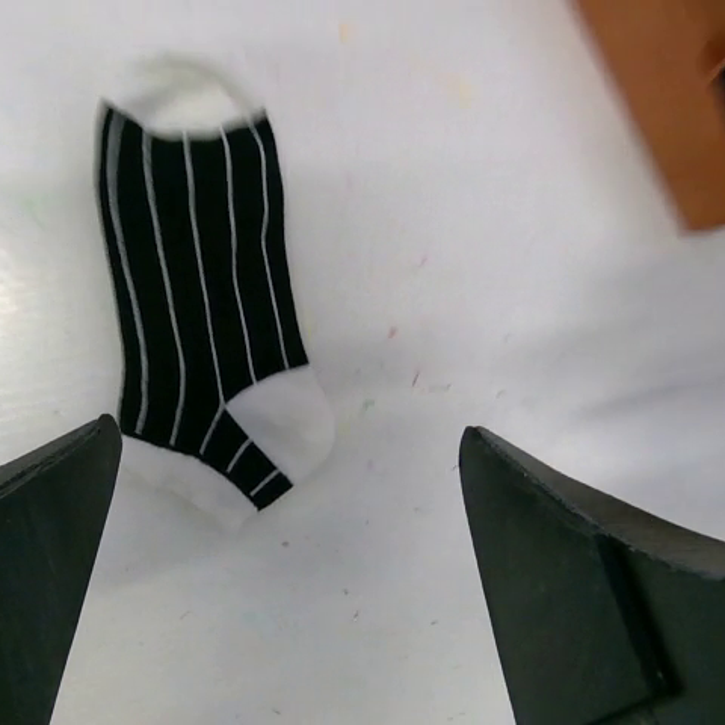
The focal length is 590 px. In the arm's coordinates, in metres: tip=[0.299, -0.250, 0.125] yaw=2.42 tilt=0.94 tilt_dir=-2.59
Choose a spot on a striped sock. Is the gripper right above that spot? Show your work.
Striped sock: pixel (195, 287)
Spot straight below the gripper: (196, 405)
Offset right in the image ≈ -0.001 m
Offset up in the image ≈ 0.052 m
Image right, in the arm's axes = (cos(yaw), sin(yaw)) = (cos(2.42), sin(2.42)) = (-0.751, 0.661)
Image up, in the arm's axes = (-sin(yaw), cos(yaw)) = (-0.661, -0.751)
Move = offset right × image right + offset up × image up = -0.001 × (-0.751, 0.661) + 0.052 × (-0.661, -0.751) = (-0.034, -0.040) m
Goal = tip + move = (0.299, -0.250) + (-0.034, -0.040) = (0.265, -0.290) m
Length of the move = √((-0.034)² + (-0.040)²) = 0.052 m
Lined up (within 0.02 m)? 0.052 ≥ 0.02, so no
